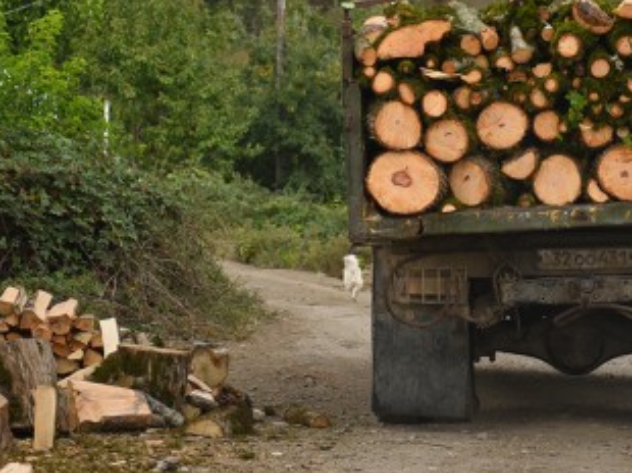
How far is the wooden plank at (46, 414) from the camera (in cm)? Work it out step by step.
Endpoints: (45, 385), (44, 452)
True size ~ 36.7 cm
Apparent size = sqrt((45 - 44)**2 + (452 - 385)**2) = 67 px
Focal length ~ 1880 px
Distance from the camera = focal length * true size / apparent size = 1880 * 36.7 / 67 = 1029.8 cm
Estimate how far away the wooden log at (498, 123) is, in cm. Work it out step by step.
Endpoints: (474, 126), (529, 126)
True size ~ 32.8 cm
Apparent size = 529 - 474 = 55 px
Distance from the camera = focal length * true size / apparent size = 1880 * 32.8 / 55 = 1121.2 cm
